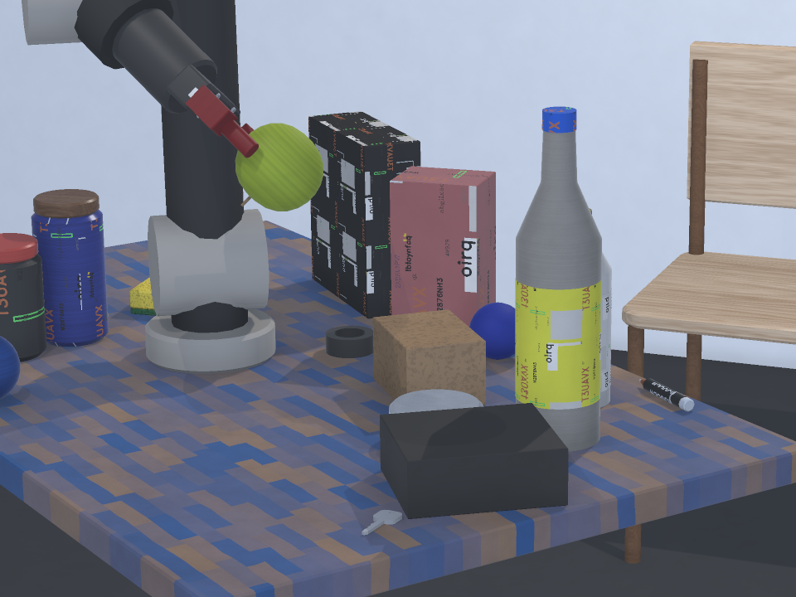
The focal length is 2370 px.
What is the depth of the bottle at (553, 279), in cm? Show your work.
Physical span ≈ 7.5 cm
Opposite edges: (516, 279), (601, 279)
Span in pixels = 601 - 516 = 85 px
Distance from the camera = focal length × physical span / span in pixels = 2370 × 7.5 / 85 = 209.1 cm
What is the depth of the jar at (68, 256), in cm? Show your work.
Physical span ≈ 16.0 cm
Opposite edges: (65, 189), (73, 345)
Span in pixels = √((73 - 65)² + (345 - 189)²) = 156 px
Distance from the camera = focal length × physical span / span in pixels = 2370 × 16.0 / 156 = 243.1 cm
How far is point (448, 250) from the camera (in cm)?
238.5
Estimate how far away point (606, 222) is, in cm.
524.9
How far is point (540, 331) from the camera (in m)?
2.078
